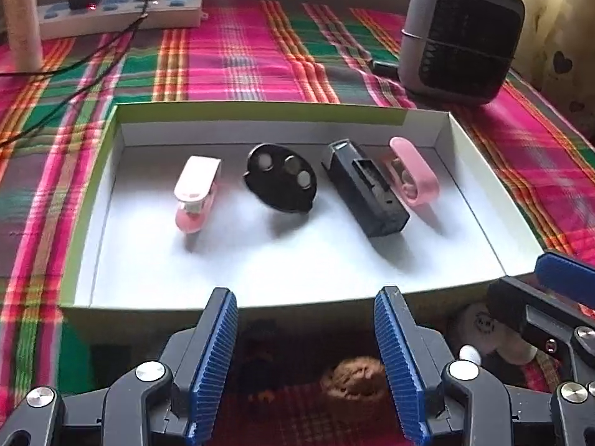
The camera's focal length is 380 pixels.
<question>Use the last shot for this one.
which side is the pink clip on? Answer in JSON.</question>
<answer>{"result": "left"}</answer>
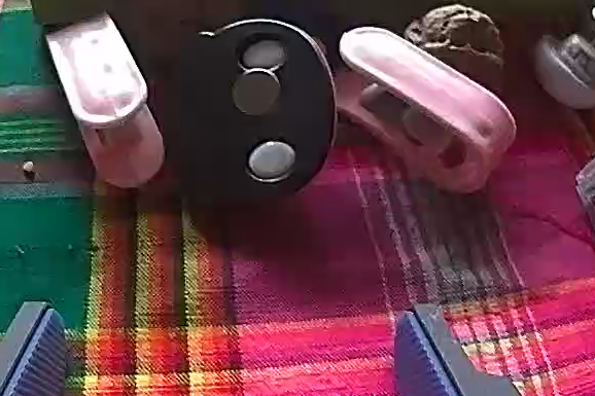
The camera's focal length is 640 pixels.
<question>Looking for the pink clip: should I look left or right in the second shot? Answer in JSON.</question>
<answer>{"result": "right"}</answer>
